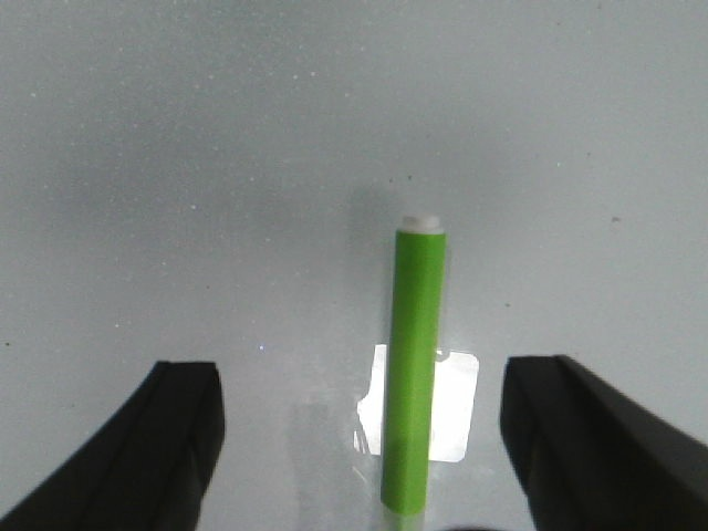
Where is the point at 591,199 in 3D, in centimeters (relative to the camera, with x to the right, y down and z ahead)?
(7.9, -1.7, 17.9)

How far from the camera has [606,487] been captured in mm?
79

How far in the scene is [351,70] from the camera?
0.173 metres

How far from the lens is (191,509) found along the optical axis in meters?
0.089

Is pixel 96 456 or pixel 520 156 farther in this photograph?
pixel 520 156

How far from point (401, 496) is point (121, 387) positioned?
0.326ft

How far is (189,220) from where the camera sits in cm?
17.8

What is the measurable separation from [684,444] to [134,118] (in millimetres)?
166

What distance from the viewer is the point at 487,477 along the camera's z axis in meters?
0.192

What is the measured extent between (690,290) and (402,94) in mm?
116

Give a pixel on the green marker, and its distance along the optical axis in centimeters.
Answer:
(414,375), 17.1 centimeters

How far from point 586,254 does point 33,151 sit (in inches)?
7.17

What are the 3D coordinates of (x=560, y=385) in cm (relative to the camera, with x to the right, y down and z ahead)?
(3.9, 2.4, 10.1)

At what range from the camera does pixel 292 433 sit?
7.41 inches

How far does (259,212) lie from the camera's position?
0.178 metres

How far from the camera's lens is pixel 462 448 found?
0.625 feet

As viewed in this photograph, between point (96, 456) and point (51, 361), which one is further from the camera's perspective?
point (51, 361)
